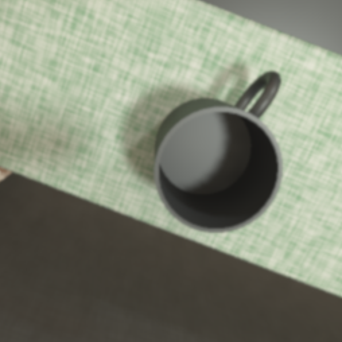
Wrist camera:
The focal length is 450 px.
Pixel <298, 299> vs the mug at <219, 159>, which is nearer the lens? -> The mug at <219, 159> is closer to the camera.
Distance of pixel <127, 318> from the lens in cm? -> That's 53 centimetres.
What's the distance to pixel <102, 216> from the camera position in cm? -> Its depth is about 83 centimetres.
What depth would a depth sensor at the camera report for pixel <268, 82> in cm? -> Somewhere near 33 centimetres.
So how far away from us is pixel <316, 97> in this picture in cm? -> 41 centimetres, roughly.
